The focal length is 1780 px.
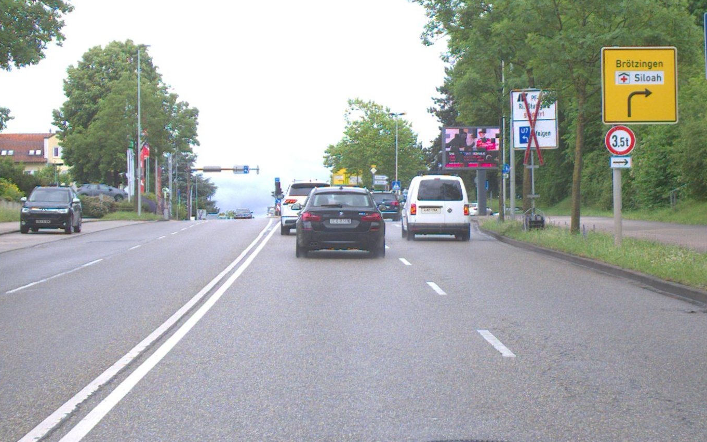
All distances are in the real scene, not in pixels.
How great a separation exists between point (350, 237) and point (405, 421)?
2430cm

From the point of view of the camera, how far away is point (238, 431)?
10919 millimetres

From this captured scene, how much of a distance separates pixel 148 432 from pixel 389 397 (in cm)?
227

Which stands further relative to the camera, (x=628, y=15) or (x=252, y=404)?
(x=628, y=15)

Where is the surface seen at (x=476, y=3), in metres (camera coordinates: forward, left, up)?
(49.25, -3.40, 5.99)

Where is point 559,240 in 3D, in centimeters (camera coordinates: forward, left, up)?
(4048, -470, -45)

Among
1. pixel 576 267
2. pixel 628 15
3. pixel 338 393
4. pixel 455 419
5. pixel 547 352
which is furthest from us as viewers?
pixel 628 15

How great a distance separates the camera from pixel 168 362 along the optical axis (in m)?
15.0

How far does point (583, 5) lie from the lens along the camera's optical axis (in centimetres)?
4240

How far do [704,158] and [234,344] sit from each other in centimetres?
5266

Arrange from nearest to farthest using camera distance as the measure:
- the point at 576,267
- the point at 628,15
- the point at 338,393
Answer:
the point at 338,393, the point at 576,267, the point at 628,15

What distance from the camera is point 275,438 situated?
35.3 ft

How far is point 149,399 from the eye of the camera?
1254 centimetres

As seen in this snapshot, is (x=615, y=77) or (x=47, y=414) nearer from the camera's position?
(x=47, y=414)

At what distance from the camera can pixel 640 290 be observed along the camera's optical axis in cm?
2513

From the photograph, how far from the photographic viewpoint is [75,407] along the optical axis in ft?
39.3

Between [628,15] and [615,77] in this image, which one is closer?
[615,77]

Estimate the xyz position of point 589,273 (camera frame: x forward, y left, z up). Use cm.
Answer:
(2938, -391, -86)

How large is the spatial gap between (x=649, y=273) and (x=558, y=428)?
58.3ft

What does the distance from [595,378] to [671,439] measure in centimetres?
330

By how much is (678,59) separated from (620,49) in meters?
1.17

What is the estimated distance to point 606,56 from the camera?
130ft

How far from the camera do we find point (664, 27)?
38.8m
